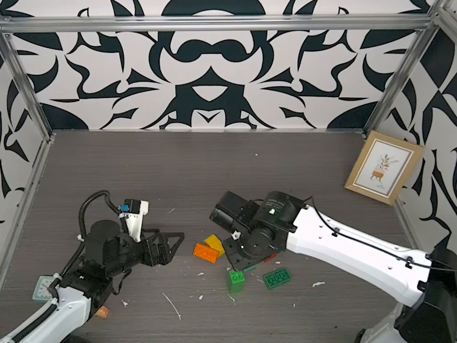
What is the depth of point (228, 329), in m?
0.82
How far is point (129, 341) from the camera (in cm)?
80.2
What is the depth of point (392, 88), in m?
1.10
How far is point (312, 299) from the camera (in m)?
0.87
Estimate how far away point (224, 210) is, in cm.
59.6
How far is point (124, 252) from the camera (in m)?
0.71
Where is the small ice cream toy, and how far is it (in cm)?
(103, 312), 82.3 cm
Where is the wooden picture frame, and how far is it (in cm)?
(385, 164), 101.1 cm
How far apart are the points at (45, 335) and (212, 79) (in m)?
0.85
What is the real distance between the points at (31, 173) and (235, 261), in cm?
83.2
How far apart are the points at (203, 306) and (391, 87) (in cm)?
90.2
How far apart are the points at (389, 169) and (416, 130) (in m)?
0.16
